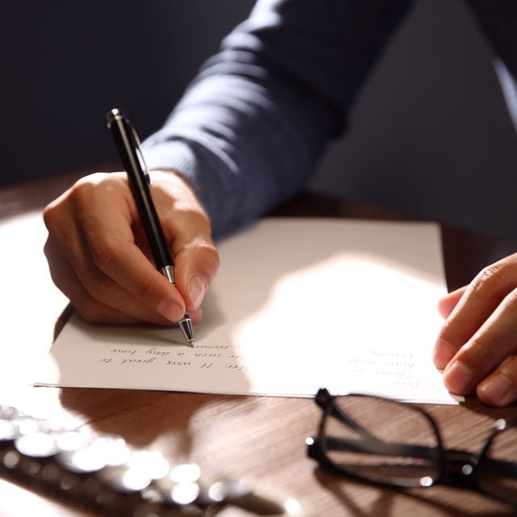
How long is the pen clip at pixel [138, 150] from one end to the other?
(A) 56 mm
(B) 39 mm
-> (B)
The eyeglass lens at pixel [381, 441] length?
(A) 32 mm
(B) 52 mm
(C) 85 mm
(D) 20 mm
-> (B)
Which object lies further away from the lens, the white paper at pixel [287, 318] or the eyeglass lens at pixel [381, 441]?
(A) the eyeglass lens
(B) the white paper
-> (B)
